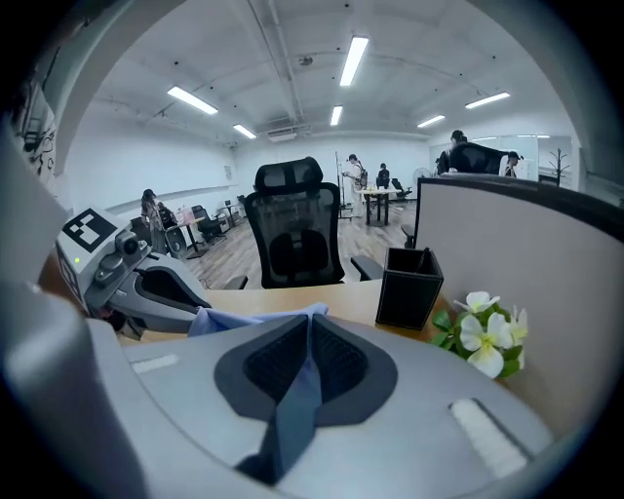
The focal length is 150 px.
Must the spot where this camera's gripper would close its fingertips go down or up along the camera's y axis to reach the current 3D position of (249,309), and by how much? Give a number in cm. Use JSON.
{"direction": "down", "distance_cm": 10.1}

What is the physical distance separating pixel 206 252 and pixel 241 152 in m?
4.32

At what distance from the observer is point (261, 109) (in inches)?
127.53

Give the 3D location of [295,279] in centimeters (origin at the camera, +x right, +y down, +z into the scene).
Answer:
(-9.4, 20.8, 84.9)

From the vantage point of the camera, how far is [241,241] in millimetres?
3375

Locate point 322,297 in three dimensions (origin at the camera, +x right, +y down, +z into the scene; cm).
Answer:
(2.4, 12.6, 33.2)

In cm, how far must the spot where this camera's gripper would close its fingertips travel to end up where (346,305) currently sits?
22.6

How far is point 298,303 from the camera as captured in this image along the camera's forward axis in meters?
0.32

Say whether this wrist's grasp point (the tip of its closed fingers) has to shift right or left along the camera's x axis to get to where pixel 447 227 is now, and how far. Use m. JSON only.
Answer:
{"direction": "right", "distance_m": 0.285}

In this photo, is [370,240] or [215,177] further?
[215,177]

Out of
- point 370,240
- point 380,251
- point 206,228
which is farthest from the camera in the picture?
point 206,228

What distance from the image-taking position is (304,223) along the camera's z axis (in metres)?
0.81

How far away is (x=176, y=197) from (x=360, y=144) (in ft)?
19.64

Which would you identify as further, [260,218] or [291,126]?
[291,126]

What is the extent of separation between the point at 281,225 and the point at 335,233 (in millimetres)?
308

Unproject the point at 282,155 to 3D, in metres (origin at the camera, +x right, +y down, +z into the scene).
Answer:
(-1.094, -3.272, 4.938)

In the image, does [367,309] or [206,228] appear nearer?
[367,309]

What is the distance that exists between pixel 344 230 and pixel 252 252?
6.383ft

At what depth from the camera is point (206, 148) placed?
145.92 inches

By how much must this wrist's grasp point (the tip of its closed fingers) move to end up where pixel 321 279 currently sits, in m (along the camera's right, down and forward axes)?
(0.062, 0.156, 0.747)

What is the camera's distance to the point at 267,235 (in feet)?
2.63

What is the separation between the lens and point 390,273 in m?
0.20

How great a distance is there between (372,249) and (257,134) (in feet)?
16.78

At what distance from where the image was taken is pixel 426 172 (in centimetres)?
450.3

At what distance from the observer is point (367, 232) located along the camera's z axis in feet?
9.40

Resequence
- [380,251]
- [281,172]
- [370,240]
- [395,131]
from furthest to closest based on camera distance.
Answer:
[395,131], [370,240], [380,251], [281,172]

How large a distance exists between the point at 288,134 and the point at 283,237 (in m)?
5.33
